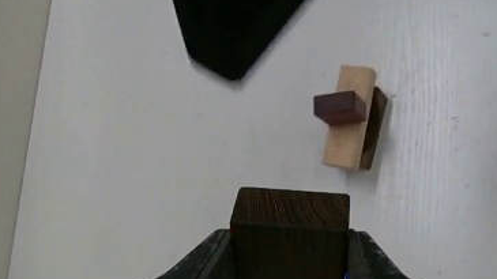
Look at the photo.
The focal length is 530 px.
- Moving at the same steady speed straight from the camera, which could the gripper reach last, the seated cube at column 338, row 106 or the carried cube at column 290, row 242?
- The seated cube
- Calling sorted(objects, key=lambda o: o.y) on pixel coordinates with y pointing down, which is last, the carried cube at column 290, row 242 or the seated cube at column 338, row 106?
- The carried cube
